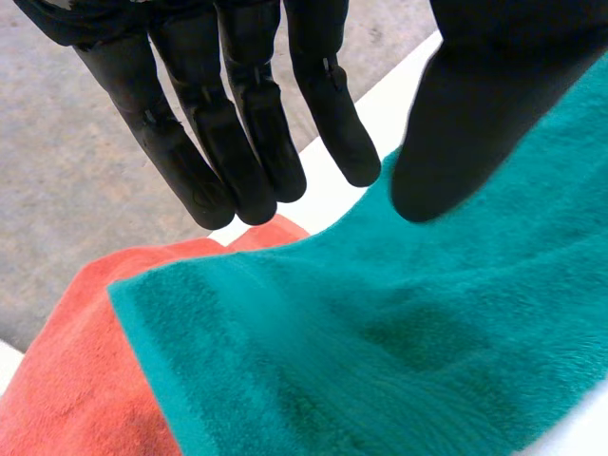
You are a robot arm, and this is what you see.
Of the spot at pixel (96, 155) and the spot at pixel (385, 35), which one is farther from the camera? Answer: The spot at pixel (385, 35)
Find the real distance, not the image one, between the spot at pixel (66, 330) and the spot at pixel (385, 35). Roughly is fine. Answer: Roughly 68 cm
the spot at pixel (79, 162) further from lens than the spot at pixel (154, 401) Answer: Yes
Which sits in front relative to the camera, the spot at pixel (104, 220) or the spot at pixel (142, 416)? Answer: The spot at pixel (142, 416)
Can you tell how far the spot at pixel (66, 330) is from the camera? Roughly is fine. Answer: Roughly 31 cm
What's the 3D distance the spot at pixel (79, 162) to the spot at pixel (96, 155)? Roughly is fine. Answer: Roughly 3 cm
